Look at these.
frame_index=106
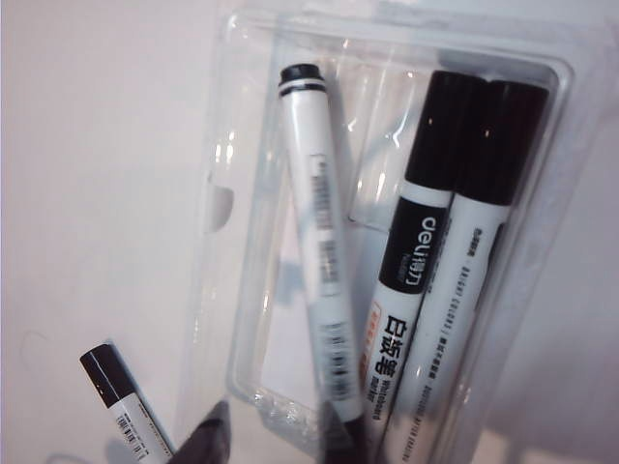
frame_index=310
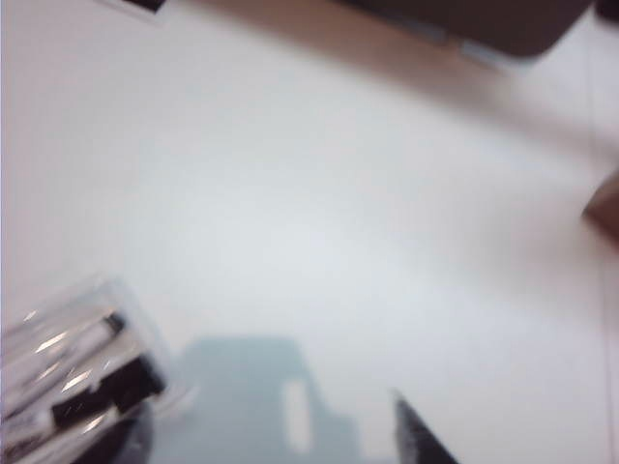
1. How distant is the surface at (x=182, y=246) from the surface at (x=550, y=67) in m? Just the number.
0.534
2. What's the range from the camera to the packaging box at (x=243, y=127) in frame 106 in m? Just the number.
0.169
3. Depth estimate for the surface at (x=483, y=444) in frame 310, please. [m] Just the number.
0.339
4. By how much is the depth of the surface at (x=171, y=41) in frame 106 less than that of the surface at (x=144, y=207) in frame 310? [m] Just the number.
0.176
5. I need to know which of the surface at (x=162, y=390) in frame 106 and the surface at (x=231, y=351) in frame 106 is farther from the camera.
surface at (x=162, y=390) in frame 106
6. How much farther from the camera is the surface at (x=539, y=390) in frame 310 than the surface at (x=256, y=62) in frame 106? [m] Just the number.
0.211
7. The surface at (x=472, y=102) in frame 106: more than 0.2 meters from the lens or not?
no
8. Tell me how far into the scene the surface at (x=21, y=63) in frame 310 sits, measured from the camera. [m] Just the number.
0.380
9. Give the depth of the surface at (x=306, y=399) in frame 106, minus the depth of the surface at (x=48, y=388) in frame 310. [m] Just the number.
-0.105
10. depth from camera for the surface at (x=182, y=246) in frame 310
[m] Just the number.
0.347
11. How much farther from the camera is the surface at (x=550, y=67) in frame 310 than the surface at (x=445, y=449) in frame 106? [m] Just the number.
0.435
